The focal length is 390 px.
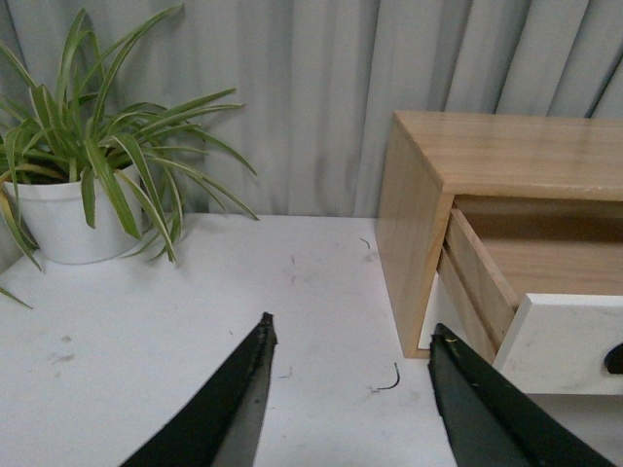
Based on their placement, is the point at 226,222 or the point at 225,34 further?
the point at 226,222

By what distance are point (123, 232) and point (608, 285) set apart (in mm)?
580

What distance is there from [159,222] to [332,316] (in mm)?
245

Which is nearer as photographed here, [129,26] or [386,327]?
[386,327]

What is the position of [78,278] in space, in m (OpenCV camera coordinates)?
(-0.320, 0.054, 0.529)

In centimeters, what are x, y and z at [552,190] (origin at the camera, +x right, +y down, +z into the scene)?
(20.0, -4.1, 31.9)

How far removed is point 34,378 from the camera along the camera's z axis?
0.390m

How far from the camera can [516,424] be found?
0.066 m

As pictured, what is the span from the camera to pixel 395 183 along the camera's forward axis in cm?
50.5

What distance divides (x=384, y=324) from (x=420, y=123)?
0.252 metres

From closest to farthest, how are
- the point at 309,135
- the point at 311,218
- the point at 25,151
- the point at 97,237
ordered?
the point at 25,151 → the point at 97,237 → the point at 309,135 → the point at 311,218

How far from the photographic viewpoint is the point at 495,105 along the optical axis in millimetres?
590

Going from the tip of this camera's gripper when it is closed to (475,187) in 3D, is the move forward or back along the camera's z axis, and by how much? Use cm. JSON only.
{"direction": "forward", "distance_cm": 21.7}

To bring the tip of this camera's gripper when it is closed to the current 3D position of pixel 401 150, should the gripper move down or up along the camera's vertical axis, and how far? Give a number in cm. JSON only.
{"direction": "up", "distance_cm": 13.0}

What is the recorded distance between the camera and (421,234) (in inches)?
14.81

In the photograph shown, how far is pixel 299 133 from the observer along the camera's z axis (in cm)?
61.4

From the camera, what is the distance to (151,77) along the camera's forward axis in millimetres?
575

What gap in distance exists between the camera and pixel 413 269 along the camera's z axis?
0.402 metres

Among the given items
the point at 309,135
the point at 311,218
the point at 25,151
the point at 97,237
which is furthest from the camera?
the point at 311,218

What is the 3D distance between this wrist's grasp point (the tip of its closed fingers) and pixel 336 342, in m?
0.358

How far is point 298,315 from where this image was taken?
0.484 m

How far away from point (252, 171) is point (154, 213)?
0.213m

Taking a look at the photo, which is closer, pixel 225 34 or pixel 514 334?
pixel 514 334

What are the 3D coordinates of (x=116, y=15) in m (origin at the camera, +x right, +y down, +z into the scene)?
(-0.266, -0.306, 0.524)

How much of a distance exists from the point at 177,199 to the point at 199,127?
4.65 inches

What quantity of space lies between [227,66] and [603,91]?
0.553 meters

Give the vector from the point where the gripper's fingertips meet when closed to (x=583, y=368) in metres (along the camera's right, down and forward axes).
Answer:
(0.159, 0.058, 0.135)
